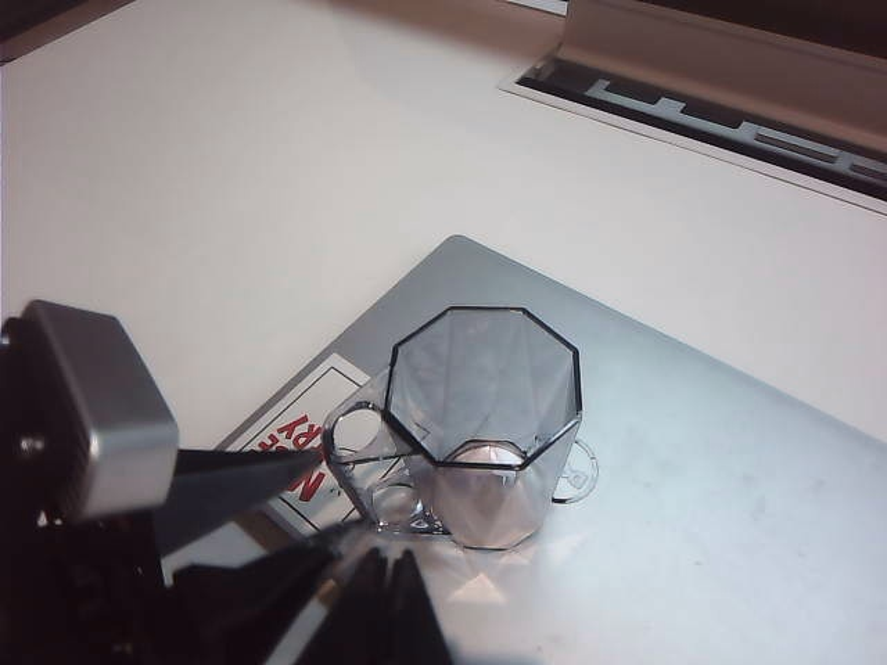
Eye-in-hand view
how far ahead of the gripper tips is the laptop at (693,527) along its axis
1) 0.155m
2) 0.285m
1) 0.155m
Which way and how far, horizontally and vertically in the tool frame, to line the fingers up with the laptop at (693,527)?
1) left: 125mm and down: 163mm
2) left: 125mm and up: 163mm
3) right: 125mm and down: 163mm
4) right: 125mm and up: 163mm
3) right: 125mm and down: 163mm
